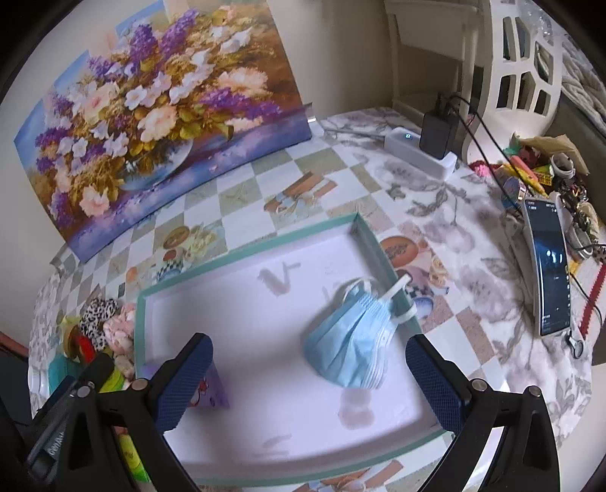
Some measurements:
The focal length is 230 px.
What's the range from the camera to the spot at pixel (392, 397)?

17.4 cm

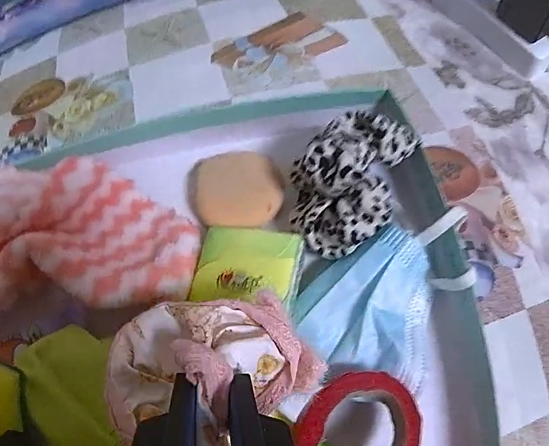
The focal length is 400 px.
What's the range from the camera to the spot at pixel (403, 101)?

25.8 cm

